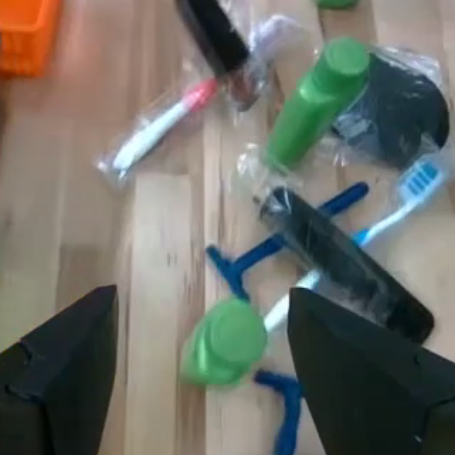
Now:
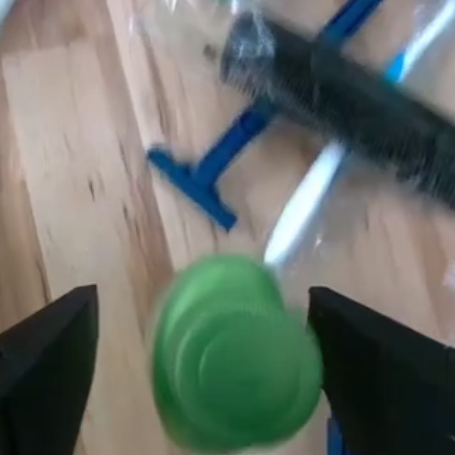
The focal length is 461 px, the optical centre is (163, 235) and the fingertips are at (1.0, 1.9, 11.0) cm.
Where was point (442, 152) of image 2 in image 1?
[381, 292]
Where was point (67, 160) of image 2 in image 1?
[159, 241]
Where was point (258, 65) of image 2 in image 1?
[280, 216]
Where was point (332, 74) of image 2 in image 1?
[320, 232]
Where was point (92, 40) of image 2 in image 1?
[190, 177]
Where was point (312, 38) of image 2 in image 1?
[316, 208]
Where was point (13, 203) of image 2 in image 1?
[122, 256]
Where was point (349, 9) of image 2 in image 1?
[342, 197]
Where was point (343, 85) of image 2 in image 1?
[326, 239]
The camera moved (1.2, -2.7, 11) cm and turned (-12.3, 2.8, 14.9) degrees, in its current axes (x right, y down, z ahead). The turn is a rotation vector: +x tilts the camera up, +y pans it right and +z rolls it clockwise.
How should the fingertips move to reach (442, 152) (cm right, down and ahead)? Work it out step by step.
Match in image 1: (381, 292)
Lens distortion: small
Corrected for the turn = (381, 292) rotated by (12.3, -2.8, -14.9) degrees = (351, 139)
Parallax in x = 351 - 442 = -91 px
Pixels from centre = 351 - 163 = 188 px
Depth = (focal length * move right - pixels from centre * move ahead) / parallax = (461 * 1.2 - 188 * 11) / (-91) = (553.2 - 2068) / (-91) = -1514.8 / (-91) = 16.6 cm
Right of the camera = (x - centre x) * depth / focal length = (442 - 163) * 16.6 / 461 = 10.0 cm
Down from the camera = (y - centre y) * depth / focal length = (152 - 235) * 16.6 / 461 = -3.0 cm
From the fingertips = (right, down, depth) - fingertips = (10.0, -3.0, 16.6) - (1.0, 1.9, 11.0) = (9.0, -4.9, 5.6) cm
Between the fingers? no
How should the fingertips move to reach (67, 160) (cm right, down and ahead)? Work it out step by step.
Match in image 1: (159, 241)
Lens distortion: small
Corrected for the turn = (159, 241) rotated by (12.3, -2.8, -14.9) degrees = (125, 146)
Parallax in x = 125 - 67 = 58 px
Pixels from centre = 125 - 163 = -38 px
Depth = (focal length * move right - pixels from centre * move ahead) / parallax = (461 * 1.2 - (-38) * 11) / 58 = (553.2 - (-418)) / 58 = 971.2 / 58 = 16.7 cm
Right of the camera = (x - centre x) * depth / focal length = (67 - 163) * 16.7 / 461 = -3.5 cm
Down from the camera = (y - centre y) * depth / focal length = (160 - 235) * 16.7 / 461 = -2.7 cm
From the fingertips = (right, down, depth) - fingertips = (-3.5, -2.7, 16.7) - (1.0, 1.9, 11.0) = (-4.5, -4.6, 5.7) cm
Between the fingers? no
